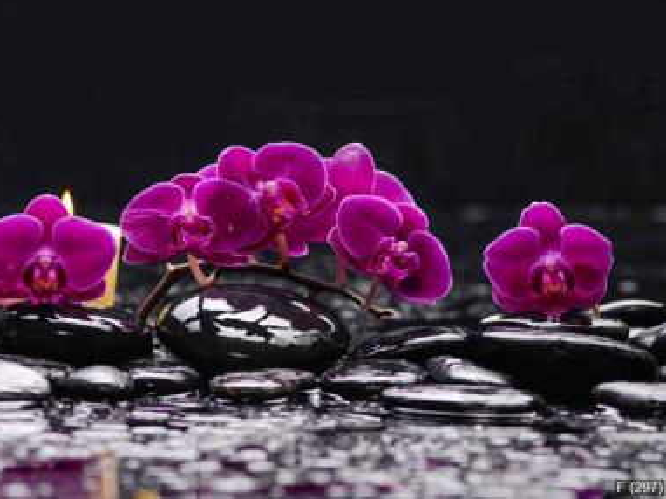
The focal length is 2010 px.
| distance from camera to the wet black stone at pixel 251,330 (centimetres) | 98.0 |
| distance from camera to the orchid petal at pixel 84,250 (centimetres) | 101.7 |
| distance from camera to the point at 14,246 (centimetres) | 101.5 |
